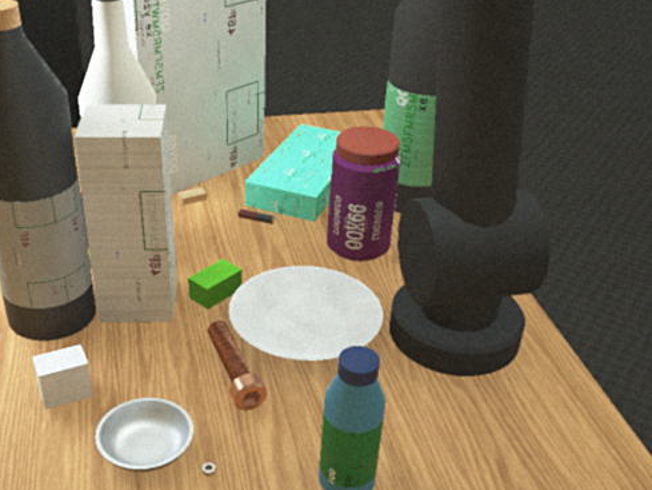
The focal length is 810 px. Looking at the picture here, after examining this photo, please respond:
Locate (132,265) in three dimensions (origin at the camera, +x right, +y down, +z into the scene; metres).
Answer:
(-0.185, 0.019, 0.768)

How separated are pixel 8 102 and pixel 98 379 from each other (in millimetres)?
258

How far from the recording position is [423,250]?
2.392 feet

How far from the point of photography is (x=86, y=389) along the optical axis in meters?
0.707

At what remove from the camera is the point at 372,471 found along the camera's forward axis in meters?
0.630

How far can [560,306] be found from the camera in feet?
6.263

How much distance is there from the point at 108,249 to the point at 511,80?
38.7cm

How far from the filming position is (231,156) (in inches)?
42.38

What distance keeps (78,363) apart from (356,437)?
0.849ft

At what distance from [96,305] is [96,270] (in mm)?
42

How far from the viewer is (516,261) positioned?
28.44 inches

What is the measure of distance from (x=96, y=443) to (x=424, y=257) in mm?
322

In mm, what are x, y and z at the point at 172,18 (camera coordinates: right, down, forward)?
(-172, -254, 916)

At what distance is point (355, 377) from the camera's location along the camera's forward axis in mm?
576

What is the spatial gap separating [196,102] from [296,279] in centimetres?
28.1

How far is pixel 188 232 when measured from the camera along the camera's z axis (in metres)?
0.952

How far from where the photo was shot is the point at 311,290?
85.3 cm

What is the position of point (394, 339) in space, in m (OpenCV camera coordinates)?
(0.066, 0.092, 0.796)
